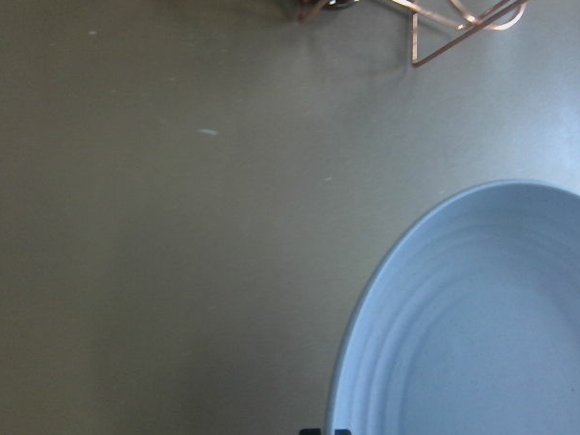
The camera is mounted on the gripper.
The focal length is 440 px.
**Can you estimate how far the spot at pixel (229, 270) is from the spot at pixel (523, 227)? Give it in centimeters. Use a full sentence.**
The segment joining the spot at pixel (523, 227) and the spot at pixel (229, 270) has a length of 15.0 cm.

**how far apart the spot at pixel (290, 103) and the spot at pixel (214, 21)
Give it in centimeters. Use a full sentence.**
Between the spot at pixel (290, 103) and the spot at pixel (214, 21), the distance is 6.1 cm.

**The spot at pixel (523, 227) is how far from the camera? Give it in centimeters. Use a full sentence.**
The range from the camera to the spot at pixel (523, 227) is 22.0 cm.

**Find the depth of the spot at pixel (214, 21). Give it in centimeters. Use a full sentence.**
The spot at pixel (214, 21) appears at a camera distance of 24.4 cm.

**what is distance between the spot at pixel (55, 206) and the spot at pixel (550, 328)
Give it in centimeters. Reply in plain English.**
Straight-line distance, the spot at pixel (55, 206) to the spot at pixel (550, 328): 24.9 cm.

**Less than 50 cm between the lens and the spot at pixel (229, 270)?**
yes

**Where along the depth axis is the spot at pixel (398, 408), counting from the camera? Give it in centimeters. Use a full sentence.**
The photo places the spot at pixel (398, 408) at a depth of 19.0 cm.

